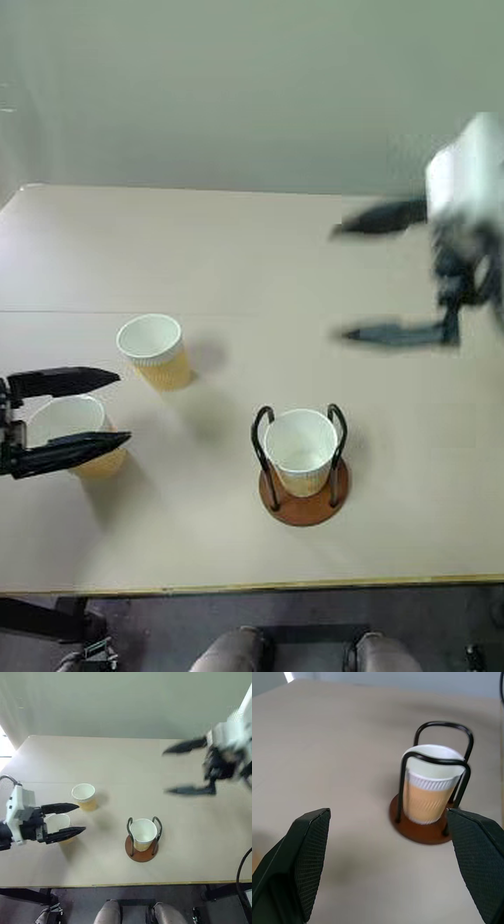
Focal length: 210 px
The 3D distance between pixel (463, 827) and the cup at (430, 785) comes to 139 mm.
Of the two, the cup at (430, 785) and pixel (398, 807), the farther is pixel (398, 807).
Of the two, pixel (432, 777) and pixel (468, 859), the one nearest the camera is pixel (468, 859).
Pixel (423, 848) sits 273 mm from the camera.
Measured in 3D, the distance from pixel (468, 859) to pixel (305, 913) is 64 mm.
